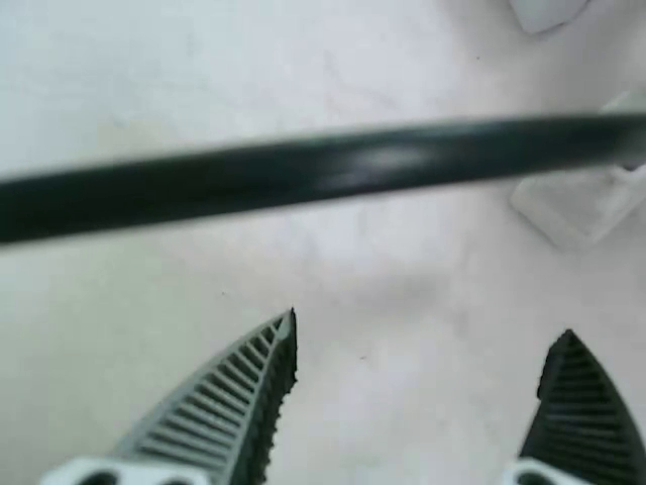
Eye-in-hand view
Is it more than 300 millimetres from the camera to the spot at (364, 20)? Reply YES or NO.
NO

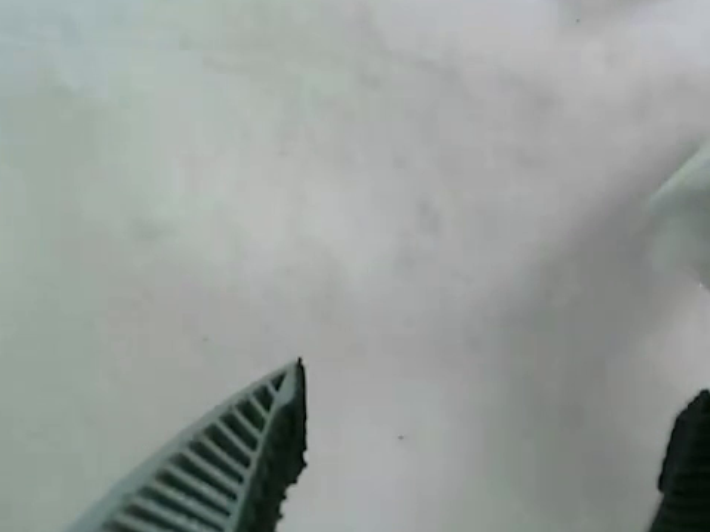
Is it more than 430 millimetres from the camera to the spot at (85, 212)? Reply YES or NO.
NO

